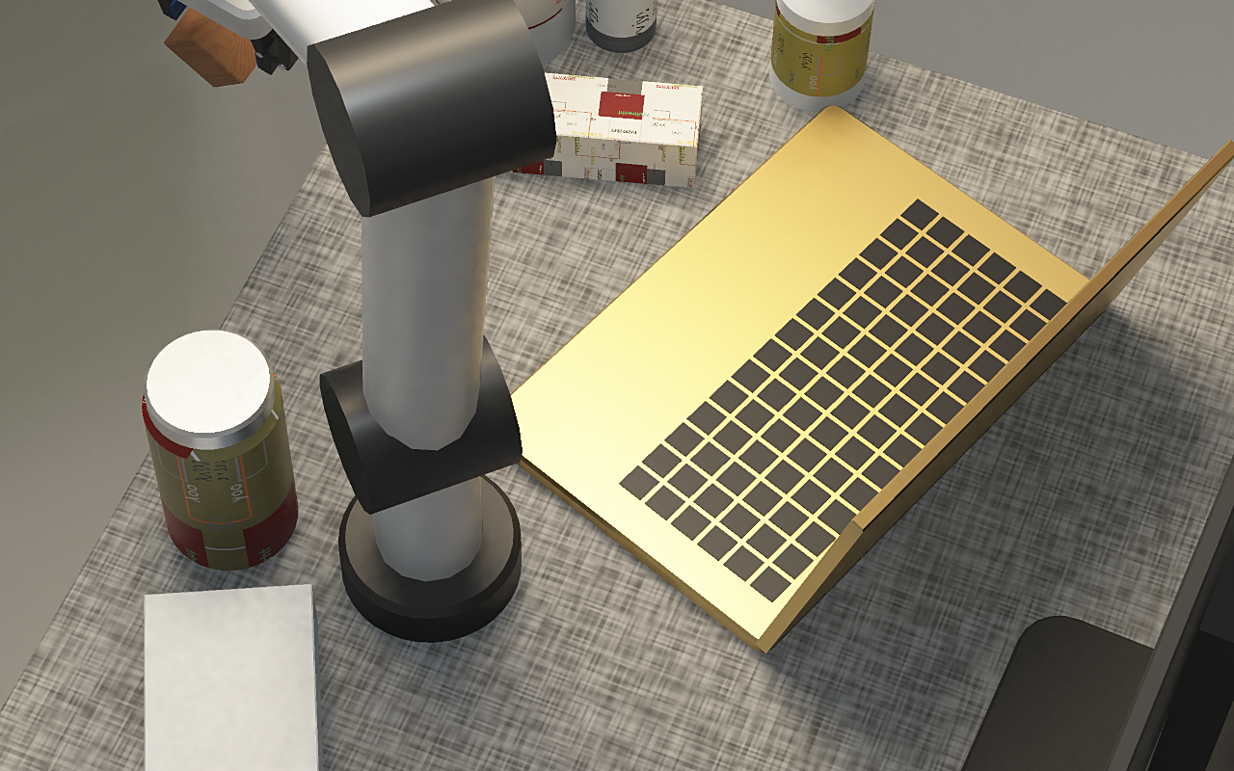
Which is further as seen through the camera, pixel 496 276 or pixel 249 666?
pixel 496 276

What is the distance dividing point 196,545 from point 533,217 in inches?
11.77

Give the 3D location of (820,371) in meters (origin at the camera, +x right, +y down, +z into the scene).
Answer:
(0.115, -0.008, 1.731)

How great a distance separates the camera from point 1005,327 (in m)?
1.749

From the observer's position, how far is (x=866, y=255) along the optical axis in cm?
177.3

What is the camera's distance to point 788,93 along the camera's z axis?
184.2 cm

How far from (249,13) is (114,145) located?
1175 millimetres

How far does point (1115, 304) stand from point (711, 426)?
0.254 m

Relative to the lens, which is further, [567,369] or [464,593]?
[567,369]

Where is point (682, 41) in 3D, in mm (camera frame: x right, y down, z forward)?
(40, -210, 1874)

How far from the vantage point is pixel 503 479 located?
1.704m

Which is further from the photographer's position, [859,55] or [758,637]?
[859,55]

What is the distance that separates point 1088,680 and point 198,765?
47.1 centimetres

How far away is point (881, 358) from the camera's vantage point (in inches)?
68.35

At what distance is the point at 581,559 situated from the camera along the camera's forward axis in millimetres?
1677

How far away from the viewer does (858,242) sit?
70.07 inches

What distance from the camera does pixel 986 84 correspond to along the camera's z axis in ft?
9.346

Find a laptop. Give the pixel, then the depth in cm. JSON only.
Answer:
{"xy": [807, 369], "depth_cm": 173.0}
